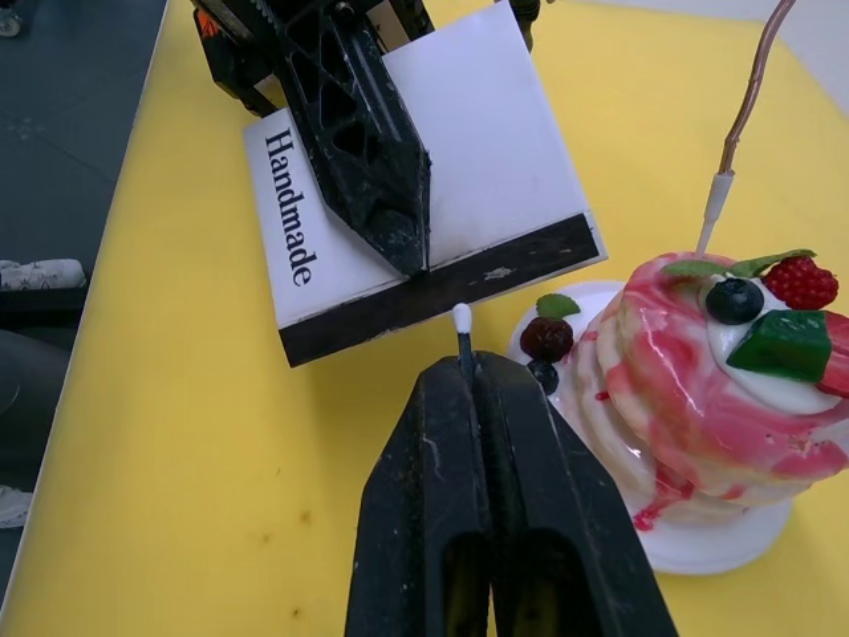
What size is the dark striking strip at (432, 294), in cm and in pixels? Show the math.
Physical span: about 7.9 cm
Edges: (286, 350), (591, 234)
Apparent span = sqrt((591 - 286)^2 + (350 - 234)^2) = 326 px
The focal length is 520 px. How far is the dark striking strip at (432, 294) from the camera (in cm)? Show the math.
Distance = focal length * physical span / apparent span = 520 * 7.9 / 326 = 12.6 cm
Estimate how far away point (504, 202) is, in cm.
12.5
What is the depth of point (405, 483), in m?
0.065
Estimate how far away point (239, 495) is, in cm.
16.7
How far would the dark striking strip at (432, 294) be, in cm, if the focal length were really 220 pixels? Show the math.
Distance = focal length * physical span / apparent span = 220 * 7.9 / 326 = 5.3 cm
